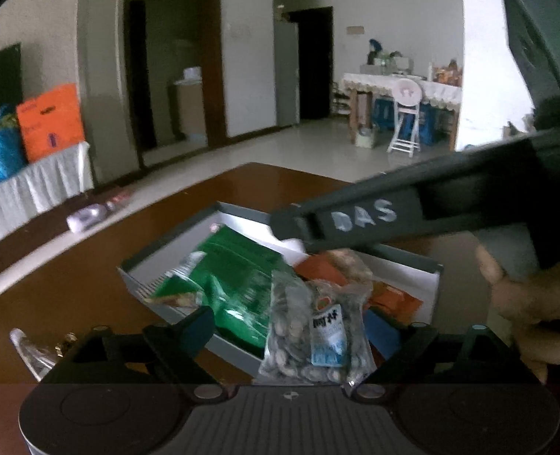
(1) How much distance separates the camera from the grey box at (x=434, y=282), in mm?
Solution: 244 mm
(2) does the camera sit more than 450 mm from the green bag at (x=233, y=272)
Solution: Nope
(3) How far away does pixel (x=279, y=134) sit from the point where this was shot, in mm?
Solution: 3214 mm
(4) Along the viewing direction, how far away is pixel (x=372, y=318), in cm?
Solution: 11.8 cm
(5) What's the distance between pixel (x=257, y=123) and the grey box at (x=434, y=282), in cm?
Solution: 310.0 cm
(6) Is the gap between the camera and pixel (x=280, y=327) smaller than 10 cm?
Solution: Nope
